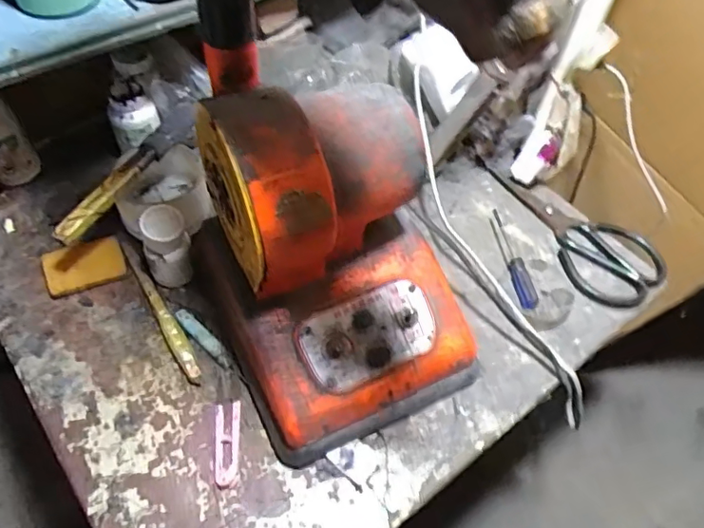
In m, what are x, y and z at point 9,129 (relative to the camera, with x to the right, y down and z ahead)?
(-0.335, -0.132, 0.538)

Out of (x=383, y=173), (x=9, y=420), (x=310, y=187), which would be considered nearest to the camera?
(x=310, y=187)

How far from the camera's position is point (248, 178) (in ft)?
1.109

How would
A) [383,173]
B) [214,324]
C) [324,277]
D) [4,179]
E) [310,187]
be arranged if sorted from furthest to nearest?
[4,179], [214,324], [324,277], [383,173], [310,187]

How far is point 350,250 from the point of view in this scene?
0.464 meters

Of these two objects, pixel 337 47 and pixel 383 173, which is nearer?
pixel 383 173

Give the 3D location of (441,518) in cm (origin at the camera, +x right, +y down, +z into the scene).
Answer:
(12.9, 36.9, 79.3)

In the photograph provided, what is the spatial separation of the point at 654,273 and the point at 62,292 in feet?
1.965

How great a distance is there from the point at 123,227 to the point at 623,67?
1.855 ft

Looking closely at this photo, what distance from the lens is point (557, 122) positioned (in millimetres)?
587

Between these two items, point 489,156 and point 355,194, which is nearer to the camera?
point 355,194

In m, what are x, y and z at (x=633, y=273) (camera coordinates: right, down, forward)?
(0.298, 0.011, 0.581)

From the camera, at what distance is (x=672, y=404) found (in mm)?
903

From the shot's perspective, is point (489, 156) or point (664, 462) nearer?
point (489, 156)

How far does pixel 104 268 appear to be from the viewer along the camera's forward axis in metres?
0.539

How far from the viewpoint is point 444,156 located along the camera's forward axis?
613mm

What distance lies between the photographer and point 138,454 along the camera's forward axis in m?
0.450

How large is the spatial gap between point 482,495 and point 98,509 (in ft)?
1.876

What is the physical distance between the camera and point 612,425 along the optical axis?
2.897ft

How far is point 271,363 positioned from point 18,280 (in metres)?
0.288

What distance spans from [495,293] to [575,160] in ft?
0.950

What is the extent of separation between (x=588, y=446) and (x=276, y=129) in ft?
2.504

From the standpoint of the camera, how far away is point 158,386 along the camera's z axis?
1.594 ft
